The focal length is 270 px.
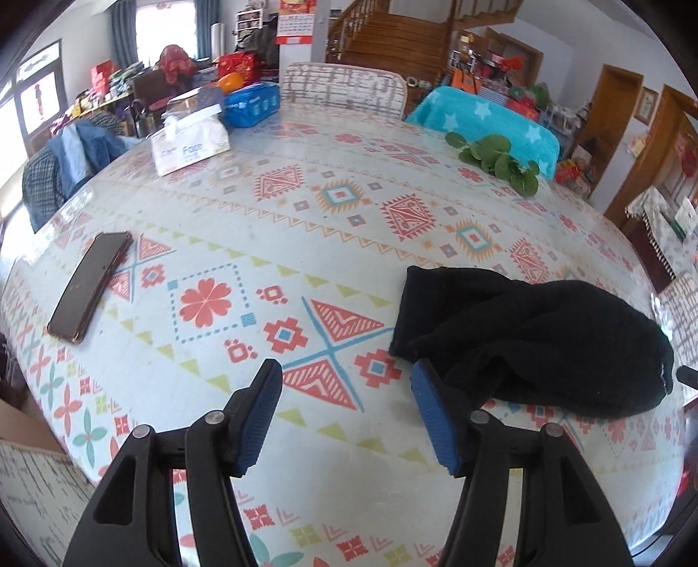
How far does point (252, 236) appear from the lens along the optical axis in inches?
11.09

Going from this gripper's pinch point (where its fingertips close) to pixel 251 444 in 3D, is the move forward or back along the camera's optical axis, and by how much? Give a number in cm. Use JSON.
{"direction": "back", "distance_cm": 5.8}

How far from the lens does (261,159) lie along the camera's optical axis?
395 millimetres

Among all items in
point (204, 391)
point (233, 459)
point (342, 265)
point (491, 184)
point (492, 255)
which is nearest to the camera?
point (233, 459)

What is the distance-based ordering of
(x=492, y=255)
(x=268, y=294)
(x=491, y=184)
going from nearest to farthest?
(x=268, y=294) < (x=492, y=255) < (x=491, y=184)

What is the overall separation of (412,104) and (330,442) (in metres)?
3.332

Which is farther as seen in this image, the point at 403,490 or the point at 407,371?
the point at 407,371

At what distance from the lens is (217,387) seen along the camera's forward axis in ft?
0.601

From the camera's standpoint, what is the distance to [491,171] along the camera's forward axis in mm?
465

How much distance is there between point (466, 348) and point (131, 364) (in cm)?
29.7

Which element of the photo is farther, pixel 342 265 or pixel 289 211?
pixel 289 211

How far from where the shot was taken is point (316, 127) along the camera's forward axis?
505 mm

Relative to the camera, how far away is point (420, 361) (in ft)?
0.380

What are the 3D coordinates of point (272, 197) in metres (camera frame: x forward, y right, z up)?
(0.328, -0.100, 0.127)

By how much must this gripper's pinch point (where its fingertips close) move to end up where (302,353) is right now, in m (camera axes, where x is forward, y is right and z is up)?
(0.080, -0.036, -0.013)

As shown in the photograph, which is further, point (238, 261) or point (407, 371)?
point (238, 261)

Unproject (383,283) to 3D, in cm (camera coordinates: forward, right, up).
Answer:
(26.1, 3.5, 1.0)

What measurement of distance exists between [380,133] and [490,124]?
38.8cm

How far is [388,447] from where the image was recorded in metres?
0.172

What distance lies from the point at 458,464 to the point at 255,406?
0.223 ft

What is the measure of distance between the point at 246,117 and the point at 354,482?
644mm

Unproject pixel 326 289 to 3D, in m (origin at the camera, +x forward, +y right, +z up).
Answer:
(0.250, -0.019, 0.004)

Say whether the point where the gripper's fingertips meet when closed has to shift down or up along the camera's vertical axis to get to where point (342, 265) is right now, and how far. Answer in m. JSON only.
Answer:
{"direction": "up", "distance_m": 0.063}

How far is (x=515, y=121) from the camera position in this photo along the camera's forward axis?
556 millimetres

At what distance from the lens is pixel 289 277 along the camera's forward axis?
254 mm

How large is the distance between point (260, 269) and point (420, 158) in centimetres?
38.1

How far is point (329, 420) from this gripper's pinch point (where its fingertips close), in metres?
0.078
